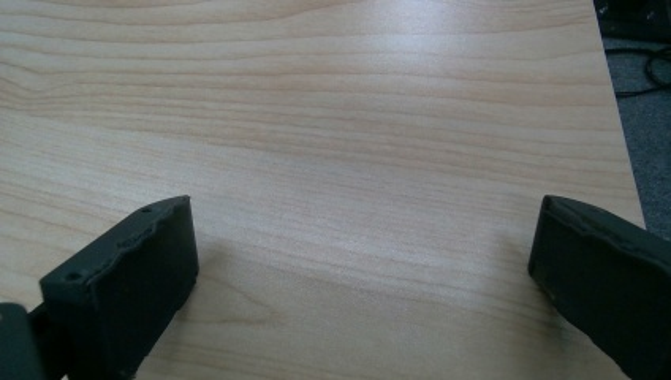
please estimate depth for the spot at pixel column 146, row 174
(in cm)
Answer: Looks like 11.1 cm.
How far is the spot at pixel column 18, row 201 from me, looking through this camera (cm)?
Answer: Approximately 10.7 cm.
what depth is the spot at pixel column 334, row 162 at
(in cm)
Answer: 11.3 cm from the camera.
Please compare the spot at pixel column 92, row 186 and the spot at pixel column 151, row 18 and say which is nearer to the camera.
Answer: The closer one is the spot at pixel column 92, row 186.
How far off is the spot at pixel column 189, row 163 from whoever took this picture (cm)?
Answer: Close to 11.3 cm.
If I'm looking through this camera, how far away is the spot at pixel column 106, row 130 (cm)?
Answer: Close to 11.8 cm.
